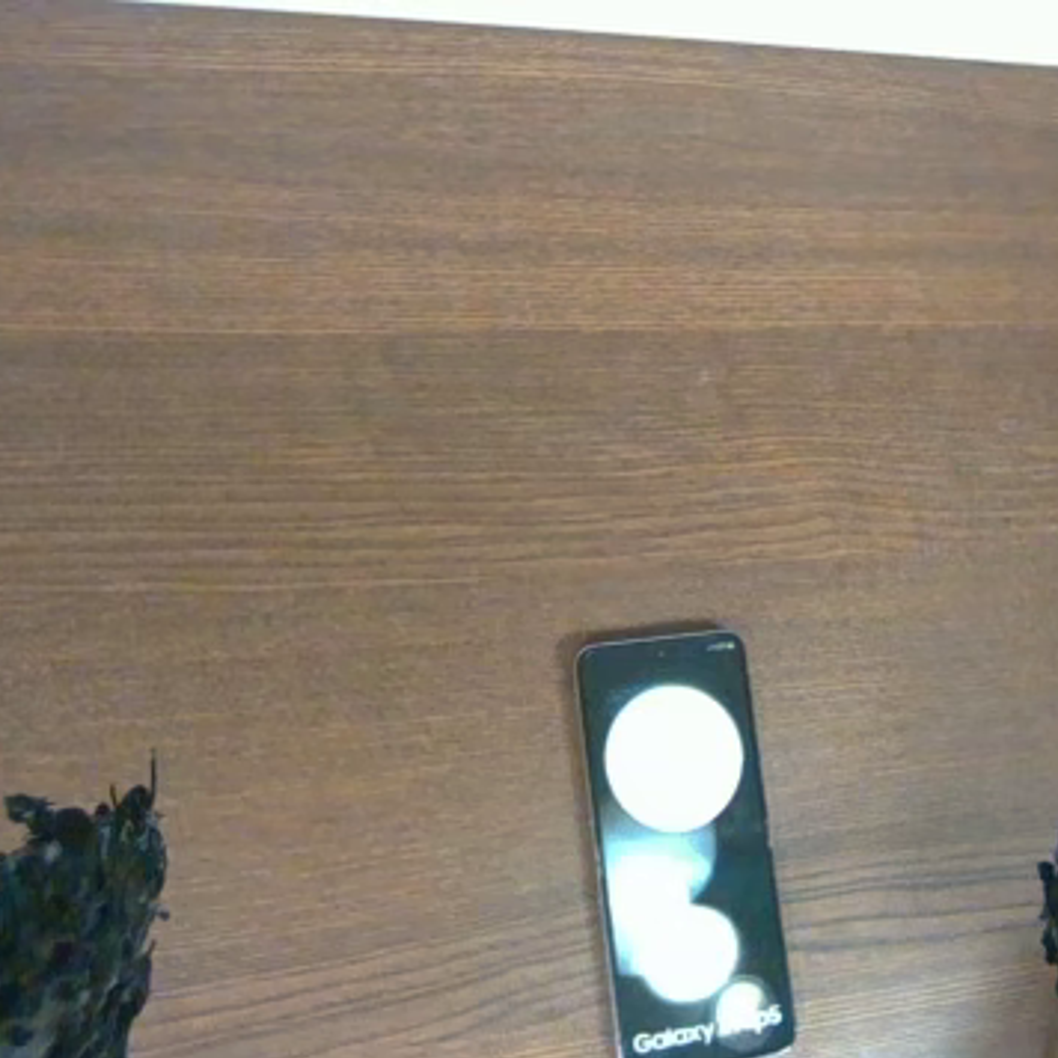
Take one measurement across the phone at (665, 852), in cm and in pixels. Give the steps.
Real span: about 6.8 cm
Opposite edges: (600, 860), (768, 842)
Apparent span = sqrt((768 - 600)^2 + (860 - 842)^2) = 169 px
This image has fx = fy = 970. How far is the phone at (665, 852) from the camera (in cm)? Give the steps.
Depth = focal length * real span / apparent span = 970 * 6.8 / 169 = 39.0 cm
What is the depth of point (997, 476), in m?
0.452
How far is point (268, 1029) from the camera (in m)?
0.339
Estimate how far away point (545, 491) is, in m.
0.401
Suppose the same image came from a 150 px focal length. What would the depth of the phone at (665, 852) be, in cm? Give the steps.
Depth = focal length * real span / apparent span = 150 * 6.8 / 169 = 6.0 cm
